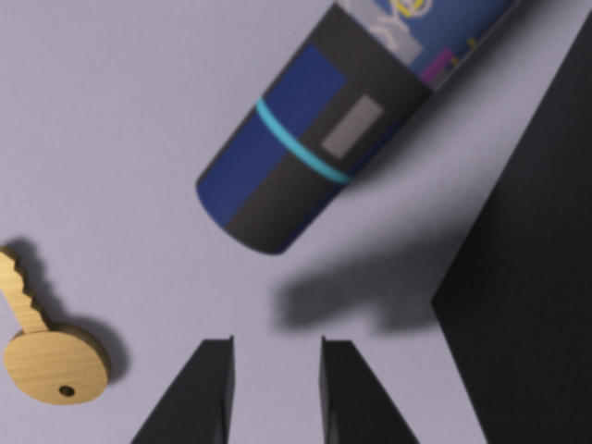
Input: Say the depth of the battery at (336,111). (in millimeters)
Output: Around 70 mm.
Input: how far away is the battery at (336,111) from the surface at (327,311)
(in millimeters)
Output: Around 57 mm.
Input: does the key at (49,346) exceed 49 mm in distance from the camera
Write 1 for yes and 0 for no.
Output: 1
Input: Say how much deeper the surface at (289,330) sits than the surface at (208,367). (in millimeters)
Output: Around 20 mm.
Input: Is the surface at (404,239) less than 50 mm from the camera? Write 1 for yes and 0 for no.
Output: 0
